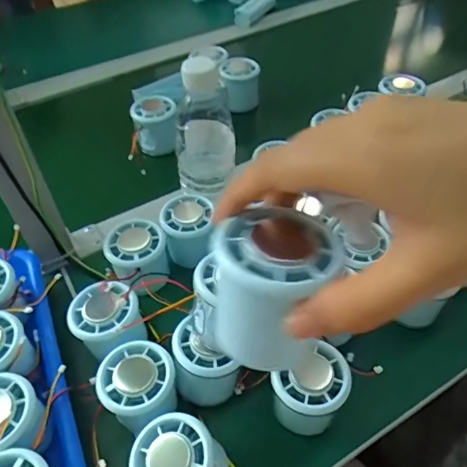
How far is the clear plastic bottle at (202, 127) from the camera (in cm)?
44.8
